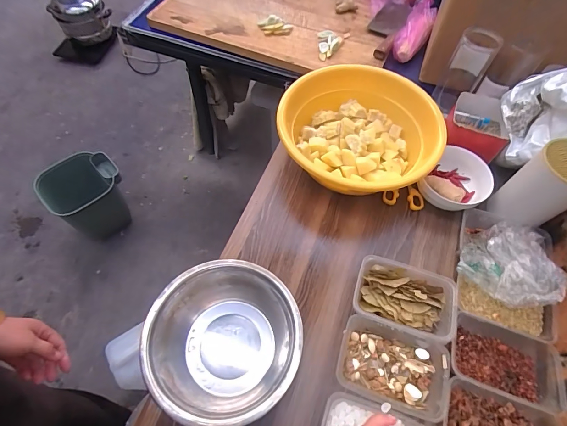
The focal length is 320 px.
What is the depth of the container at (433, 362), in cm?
54.0
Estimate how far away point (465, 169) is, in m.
0.676
